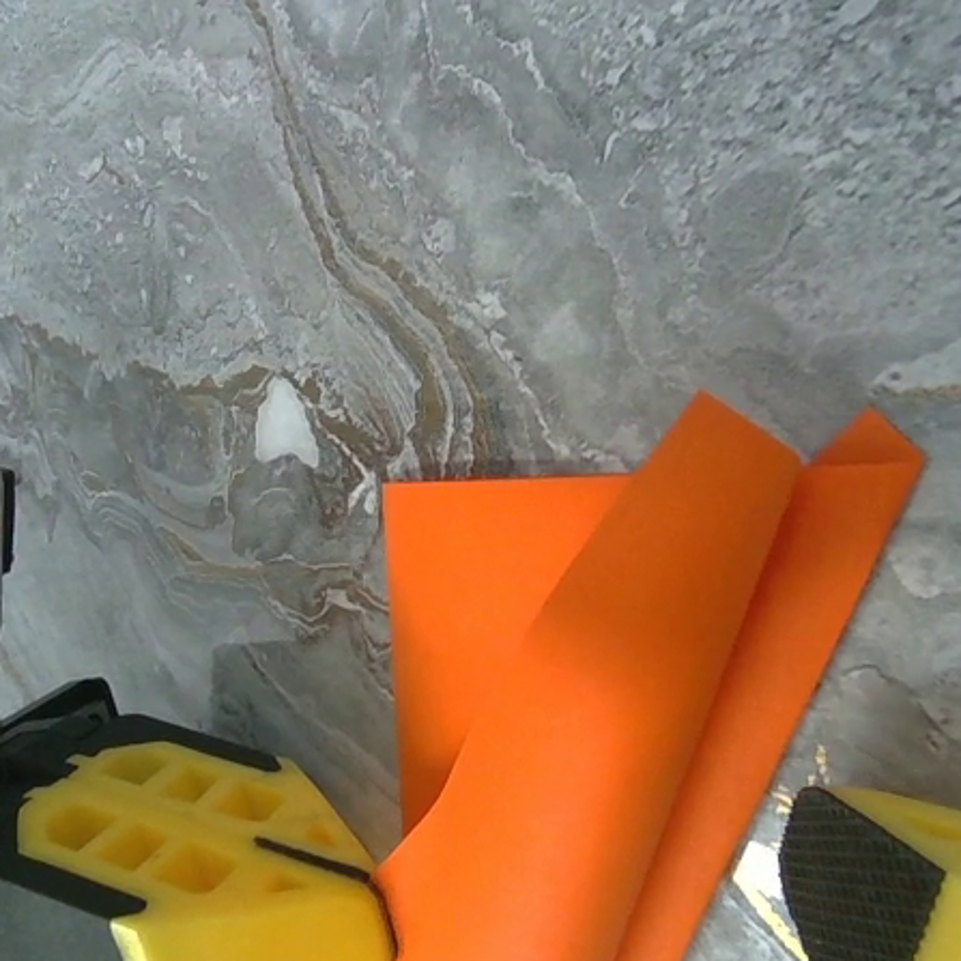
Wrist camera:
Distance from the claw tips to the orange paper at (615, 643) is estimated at 0.034 m.
